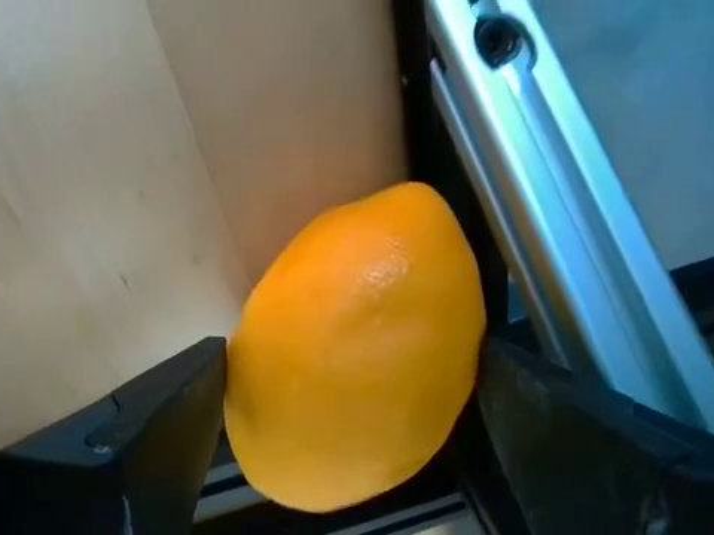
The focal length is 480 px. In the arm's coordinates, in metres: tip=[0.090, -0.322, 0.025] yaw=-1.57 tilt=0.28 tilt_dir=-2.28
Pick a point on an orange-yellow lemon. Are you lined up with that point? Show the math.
Orange-yellow lemon: pixel (356, 364)
Spot straight below the gripper: (337, 356)
Gap right in the picture ≈ -0.001 m
Gap up in the picture ≈ 0.009 m
Picture right, in the arm's axes = (cos(yaw), sin(yaw)) = (cos(-1.57), sin(-1.57)) = (0.001, -1.000)
Picture up, in the arm's axes = (-sin(yaw), cos(yaw)) = (1.000, 0.001)
Move = gap right × picture right + gap up × picture up = -0.001 × (0.001, -1.000) + 0.009 × (1.000, 0.001) = (0.009, 0.001) m
Target = tip + move = (0.090, -0.322) + (0.009, 0.001) = (0.099, -0.321) m
Length of the move = √(0.009² + 0.001²) = 0.009 m
Lined up (within 0.02 m)? 0.009 < 0.02, so yes
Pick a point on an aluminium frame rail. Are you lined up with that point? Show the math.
Aluminium frame rail: pixel (557, 223)
Spot straight below the gripper: (337, 356)
Gap right in the picture ≈ 0.037 m
Gap up in the picture ≈ 0.034 m
Picture right, in the arm's axes = (cos(yaw), sin(yaw)) = (cos(-1.57), sin(-1.57)) = (0.001, -1.000)
Picture up, in the arm's axes = (-sin(yaw), cos(yaw)) = (1.000, 0.001)
Move = gap right × picture right + gap up × picture up = 0.037 × (0.001, -1.000) + 0.034 × (1.000, 0.001) = (0.034, -0.037) m
Target = tip + move = (0.090, -0.322) + (0.034, -0.037) = (0.124, -0.359) m
Length of the move = √(0.034² + (-0.037)²) = 0.050 m
Lined up (within 0.02 m)? 0.050 ≥ 0.02, so no
